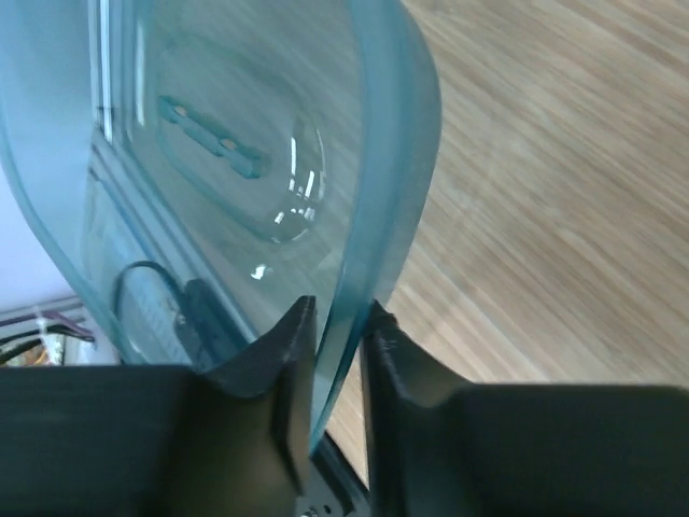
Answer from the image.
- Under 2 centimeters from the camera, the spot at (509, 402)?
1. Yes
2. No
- 2
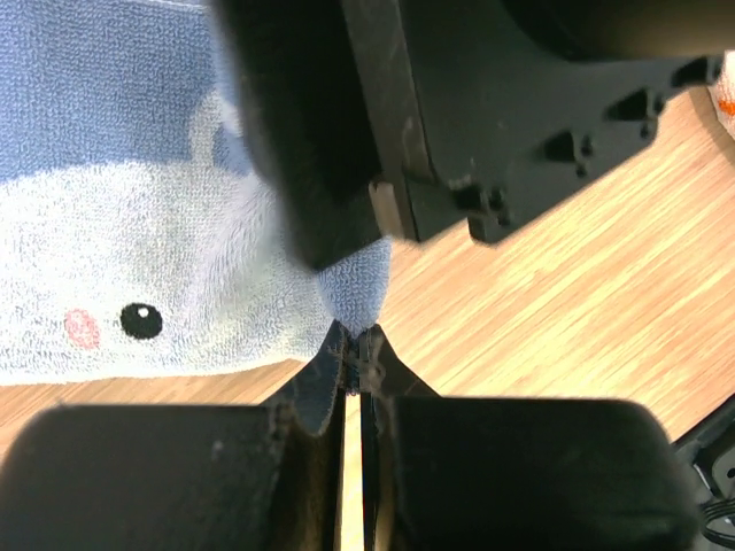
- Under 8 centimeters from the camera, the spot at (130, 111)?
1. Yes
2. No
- 2
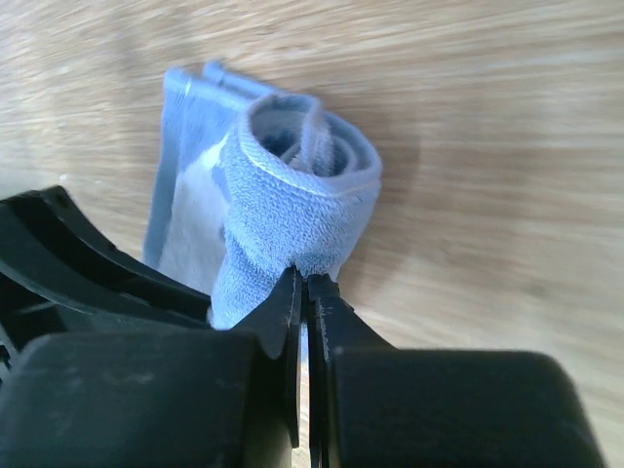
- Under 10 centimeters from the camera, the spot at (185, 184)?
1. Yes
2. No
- 2
